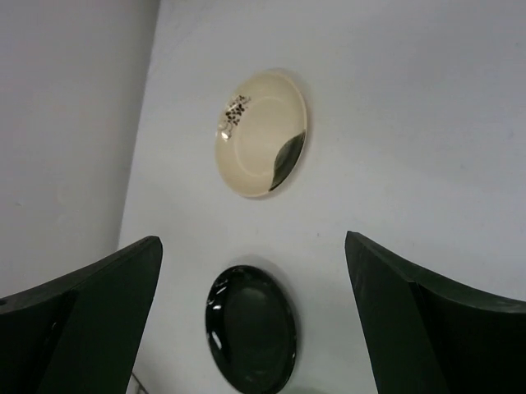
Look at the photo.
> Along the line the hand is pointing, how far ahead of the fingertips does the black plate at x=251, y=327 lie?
5.1 cm.
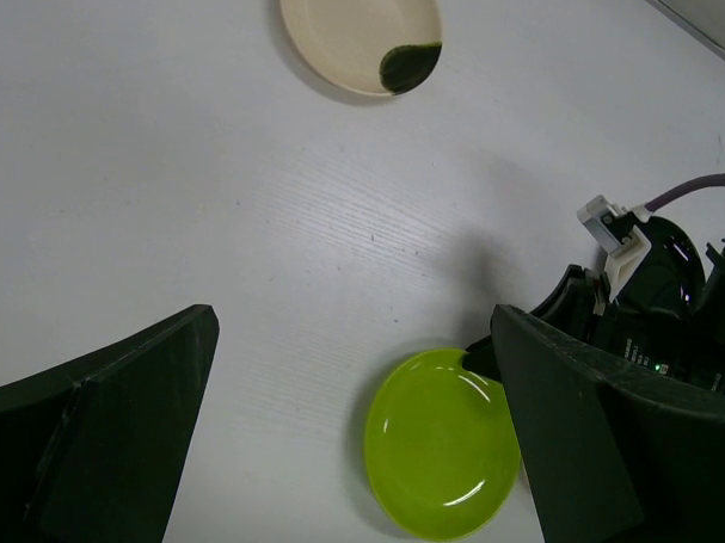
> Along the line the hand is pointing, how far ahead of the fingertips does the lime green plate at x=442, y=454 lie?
4.1 cm.
